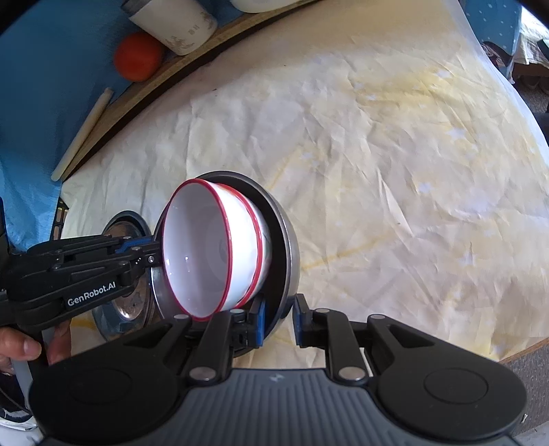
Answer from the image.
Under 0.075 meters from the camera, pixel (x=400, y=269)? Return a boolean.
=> false
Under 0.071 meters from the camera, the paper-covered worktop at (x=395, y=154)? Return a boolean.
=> false
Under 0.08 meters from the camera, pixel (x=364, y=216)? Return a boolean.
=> false
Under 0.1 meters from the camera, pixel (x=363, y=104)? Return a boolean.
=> false
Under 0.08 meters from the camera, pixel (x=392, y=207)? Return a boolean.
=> false
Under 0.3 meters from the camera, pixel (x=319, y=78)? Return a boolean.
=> true
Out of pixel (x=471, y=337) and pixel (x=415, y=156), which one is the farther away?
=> pixel (x=415, y=156)
